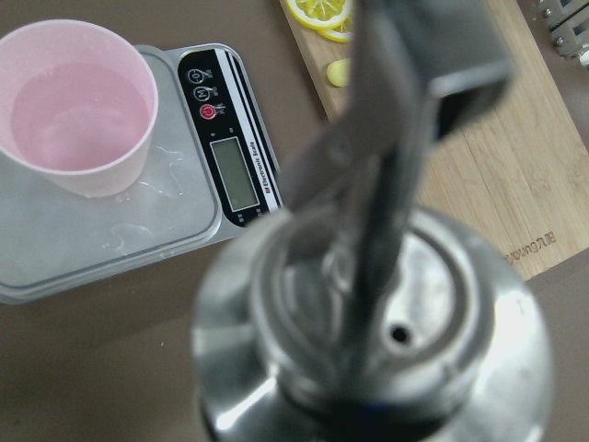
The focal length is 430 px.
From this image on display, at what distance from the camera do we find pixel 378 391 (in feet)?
0.349

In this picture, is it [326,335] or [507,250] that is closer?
[326,335]

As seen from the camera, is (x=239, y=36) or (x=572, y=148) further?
(x=572, y=148)

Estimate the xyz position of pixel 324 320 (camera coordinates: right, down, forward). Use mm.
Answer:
(8, 28, 117)

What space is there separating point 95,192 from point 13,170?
58mm

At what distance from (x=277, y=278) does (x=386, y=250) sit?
0.122ft

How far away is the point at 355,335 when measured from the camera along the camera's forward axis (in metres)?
0.114

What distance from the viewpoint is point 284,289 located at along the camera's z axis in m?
0.124

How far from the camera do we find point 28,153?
9.09 inches

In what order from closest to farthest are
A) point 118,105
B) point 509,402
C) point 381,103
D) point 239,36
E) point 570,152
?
point 381,103 < point 509,402 < point 118,105 < point 239,36 < point 570,152

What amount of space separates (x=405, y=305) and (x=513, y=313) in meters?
0.037

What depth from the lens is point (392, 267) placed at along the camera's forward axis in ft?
0.370

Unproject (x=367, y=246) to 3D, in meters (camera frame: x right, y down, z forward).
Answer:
(0.017, 0.006, 0.103)

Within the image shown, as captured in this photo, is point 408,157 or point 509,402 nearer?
point 408,157

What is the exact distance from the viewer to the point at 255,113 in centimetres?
32.5

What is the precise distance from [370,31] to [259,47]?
311 mm

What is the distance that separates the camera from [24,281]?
0.249 meters

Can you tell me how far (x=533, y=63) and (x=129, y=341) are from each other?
0.438m

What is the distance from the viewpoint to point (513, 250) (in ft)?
1.212

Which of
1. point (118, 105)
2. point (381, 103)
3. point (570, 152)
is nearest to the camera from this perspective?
point (381, 103)

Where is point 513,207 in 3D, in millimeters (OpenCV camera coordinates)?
(194, -11, 378)

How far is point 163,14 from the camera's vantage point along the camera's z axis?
34.1 cm

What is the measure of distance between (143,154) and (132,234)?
66mm
